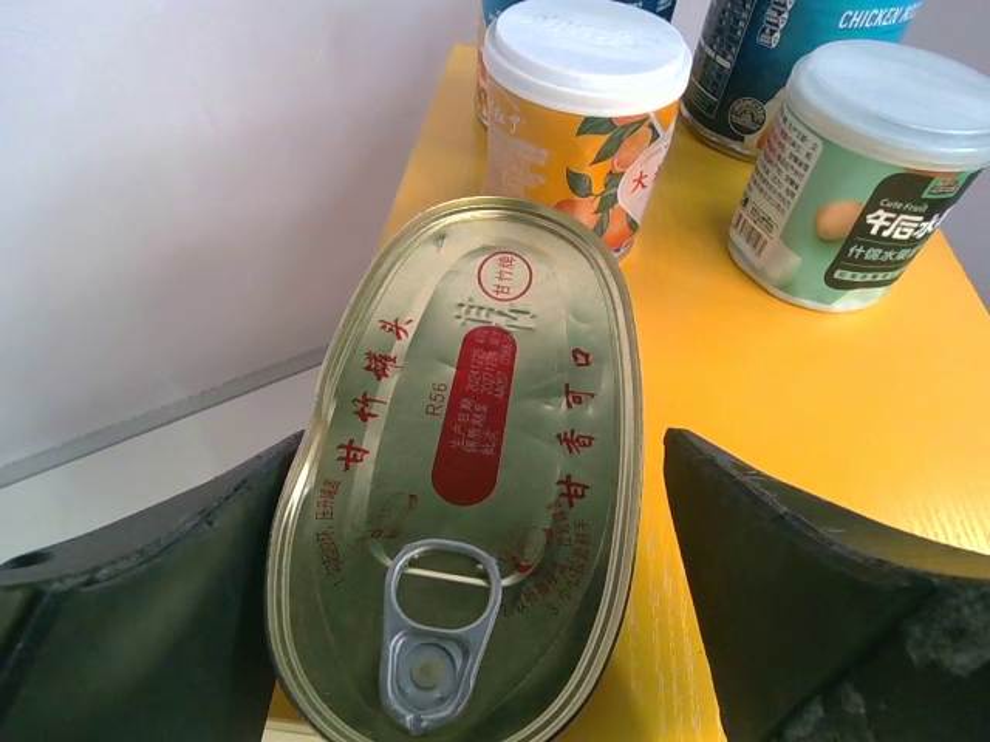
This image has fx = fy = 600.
If a caption for this image read 'the small can at x=877, y=142 is on the right, the short can at x=585, y=73 is on the left', would the caption contain an error? no
With a barrier placed midway between the short can at x=585, y=73 and the small can at x=877, y=142, which side of it in the image, right or left, would the arm reach to grab the small can at x=877, y=142? right
